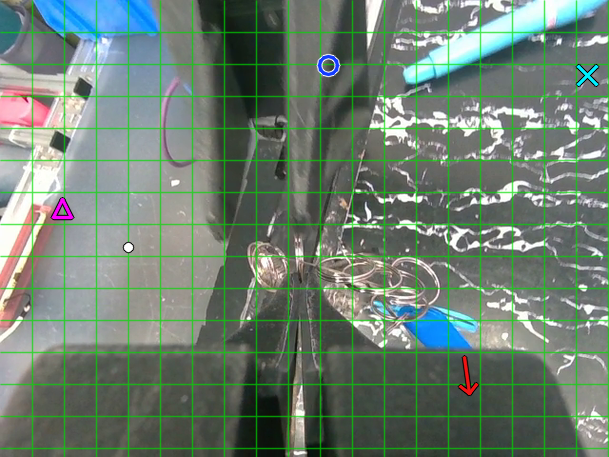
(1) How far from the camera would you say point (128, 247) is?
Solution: About 563 millimeters
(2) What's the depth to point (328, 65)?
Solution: About 117 millimeters
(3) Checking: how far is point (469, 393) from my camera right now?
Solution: About 31 millimeters
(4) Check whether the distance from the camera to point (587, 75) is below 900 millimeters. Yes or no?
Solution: Yes
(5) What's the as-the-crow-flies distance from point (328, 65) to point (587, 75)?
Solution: About 460 millimeters
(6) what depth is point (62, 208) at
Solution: About 630 millimeters
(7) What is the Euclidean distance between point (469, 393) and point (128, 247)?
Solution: About 602 millimeters
